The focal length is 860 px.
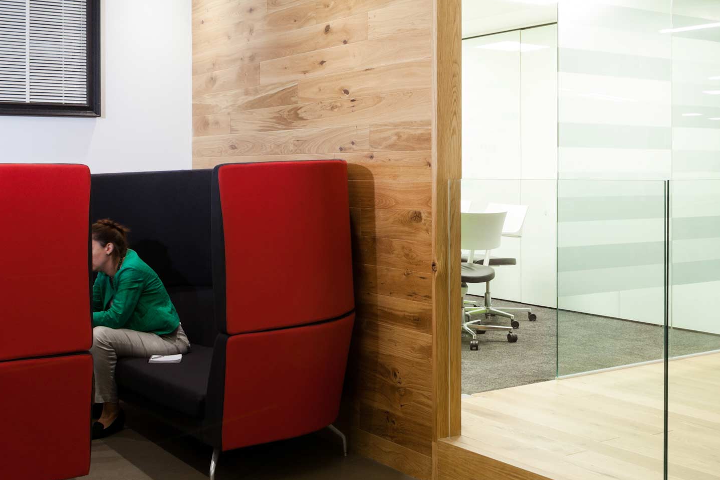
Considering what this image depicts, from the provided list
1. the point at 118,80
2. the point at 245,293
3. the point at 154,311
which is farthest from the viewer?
the point at 118,80

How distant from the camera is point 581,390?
3479 mm

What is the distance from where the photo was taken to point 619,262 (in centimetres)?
323

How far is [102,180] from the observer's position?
16.3ft

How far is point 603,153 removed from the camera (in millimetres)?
5135

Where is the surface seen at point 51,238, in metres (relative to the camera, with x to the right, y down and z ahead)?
(-1.10, -0.01, 3.27)

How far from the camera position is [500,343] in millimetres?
5654

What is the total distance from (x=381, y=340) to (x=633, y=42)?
2.62 meters

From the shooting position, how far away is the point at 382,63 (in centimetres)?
390

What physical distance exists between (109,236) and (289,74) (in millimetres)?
1238

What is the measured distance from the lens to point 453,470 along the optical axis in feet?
11.7

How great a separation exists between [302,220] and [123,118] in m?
2.34

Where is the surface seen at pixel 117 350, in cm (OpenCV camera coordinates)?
(-120, 54, 454)

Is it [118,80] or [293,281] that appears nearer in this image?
[293,281]

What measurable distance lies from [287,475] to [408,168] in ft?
4.70

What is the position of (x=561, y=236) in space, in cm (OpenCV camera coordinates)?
(83, -1, 351)

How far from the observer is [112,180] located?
4.95 m

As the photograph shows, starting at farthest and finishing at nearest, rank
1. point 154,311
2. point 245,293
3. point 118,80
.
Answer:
point 118,80 > point 154,311 > point 245,293

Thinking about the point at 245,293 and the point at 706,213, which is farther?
the point at 245,293

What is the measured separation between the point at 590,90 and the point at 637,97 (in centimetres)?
41

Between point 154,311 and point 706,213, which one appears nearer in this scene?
point 706,213

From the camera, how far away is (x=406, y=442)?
3.86 meters

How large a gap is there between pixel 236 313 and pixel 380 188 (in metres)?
0.89
